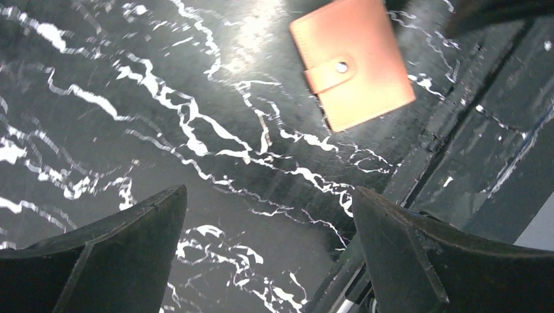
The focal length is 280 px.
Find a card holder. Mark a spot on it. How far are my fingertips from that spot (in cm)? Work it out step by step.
Where the fingertips would meet: at (267, 192), depth ≈ 14.9 cm
Card holder: at (345, 39), depth ≈ 24.0 cm
Forward = object depth - fingertip depth = 24.0 - 14.9 = 9.1 cm
Right of the fingertips ≈ 6.5 cm
Down from the fingertips ≈ -12.0 cm
Total distance = √(forward² + right² + down²) = √(9.1² + 6.5² + (-12.0)²) = 16.4 cm
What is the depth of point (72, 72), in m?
0.260
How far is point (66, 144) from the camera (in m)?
0.274
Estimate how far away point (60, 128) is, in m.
0.271
